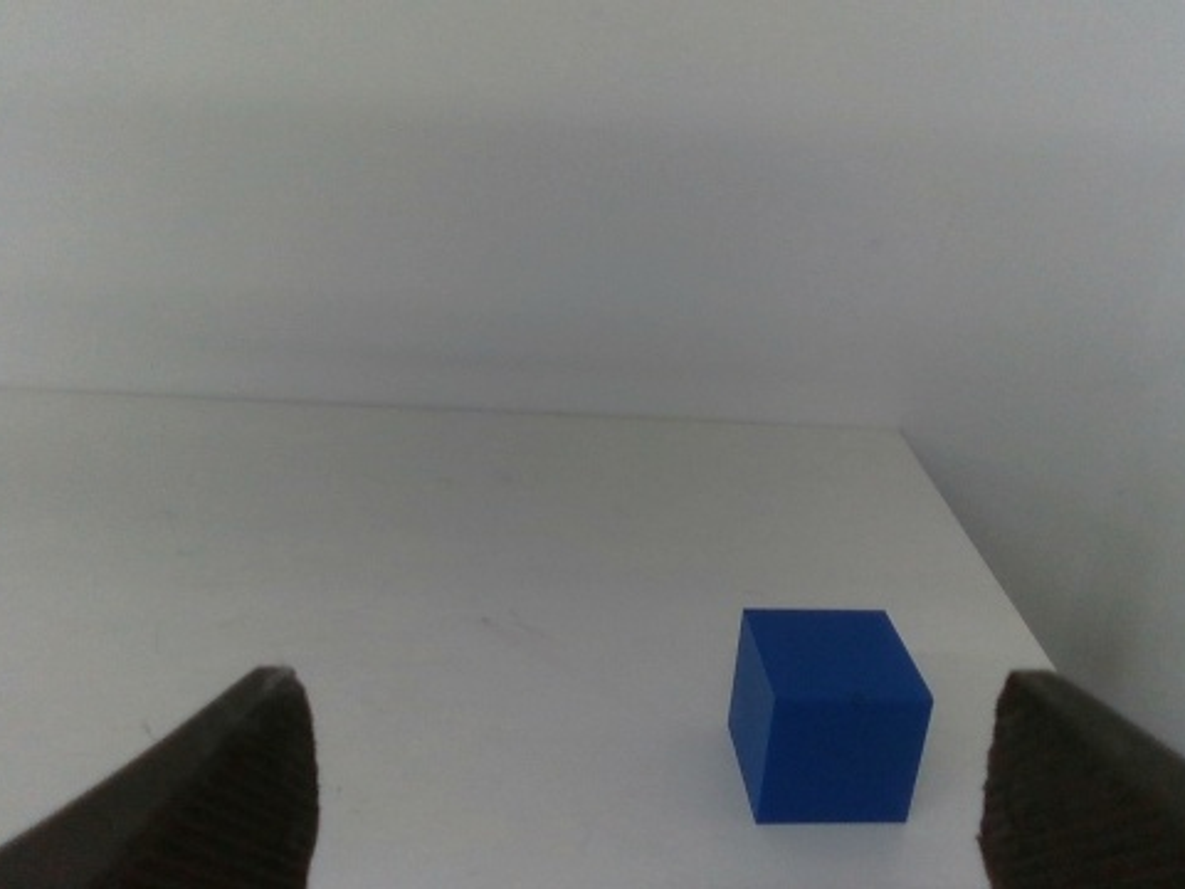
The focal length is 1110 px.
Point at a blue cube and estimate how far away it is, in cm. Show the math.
Position in the image: (823, 717)
Edges: (830, 611), (830, 823)
Apparent span = 823 - 611 = 212 px
Real span ≈ 6.7 cm
Depth = focal length * real span / apparent span = 1110 * 6.7 / 212 = 35.1 cm
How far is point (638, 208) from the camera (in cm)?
60.9
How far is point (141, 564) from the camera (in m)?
0.482
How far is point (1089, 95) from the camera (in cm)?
58.6
